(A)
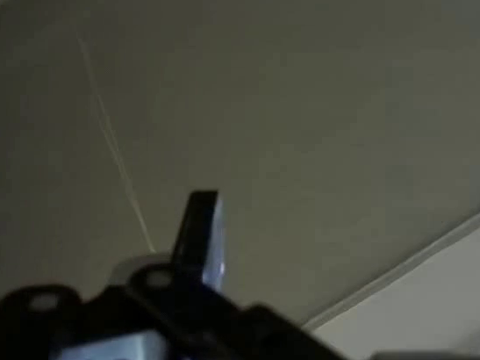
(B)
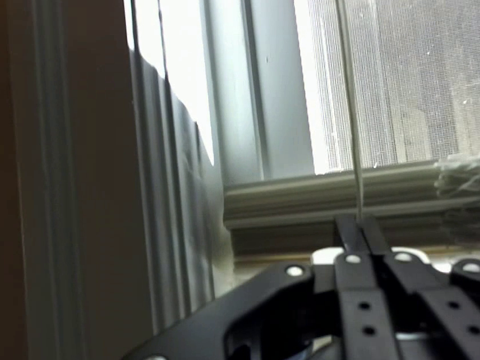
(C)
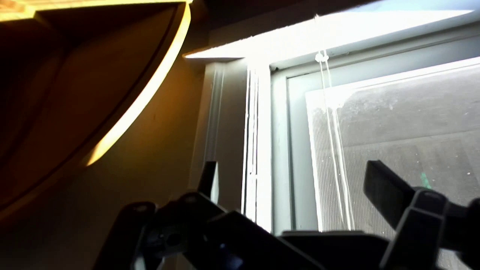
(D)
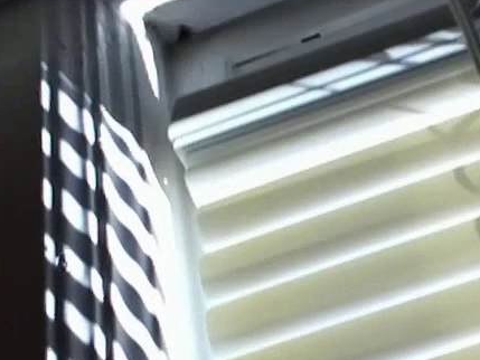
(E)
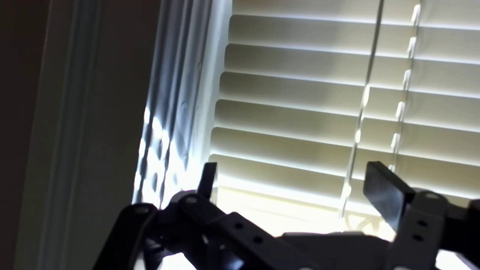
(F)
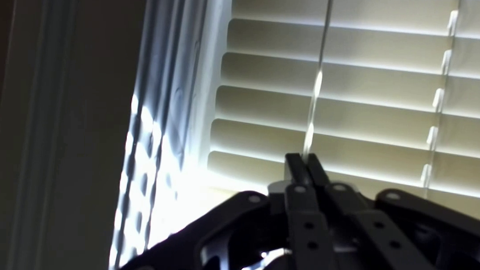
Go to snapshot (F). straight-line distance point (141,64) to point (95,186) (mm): 75
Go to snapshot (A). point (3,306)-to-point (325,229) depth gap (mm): 316
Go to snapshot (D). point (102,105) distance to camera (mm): 343
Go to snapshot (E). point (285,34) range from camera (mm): 202
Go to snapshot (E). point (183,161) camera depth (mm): 204
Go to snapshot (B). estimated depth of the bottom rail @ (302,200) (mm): 244
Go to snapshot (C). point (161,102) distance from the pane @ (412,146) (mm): 398
